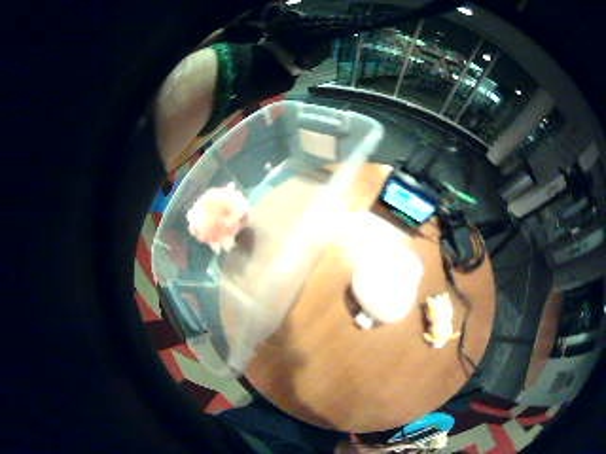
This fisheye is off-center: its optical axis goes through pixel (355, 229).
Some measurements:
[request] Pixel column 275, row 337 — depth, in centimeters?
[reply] It's about 23.1 cm away.
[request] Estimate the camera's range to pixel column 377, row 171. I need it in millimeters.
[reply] Roughly 449 mm.
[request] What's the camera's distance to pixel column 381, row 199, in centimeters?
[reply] Around 36.3 cm.
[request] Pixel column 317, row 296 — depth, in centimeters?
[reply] It's about 28.4 cm away.
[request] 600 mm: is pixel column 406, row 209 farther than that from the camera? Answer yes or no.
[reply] No.
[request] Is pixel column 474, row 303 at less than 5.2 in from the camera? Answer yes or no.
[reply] No.
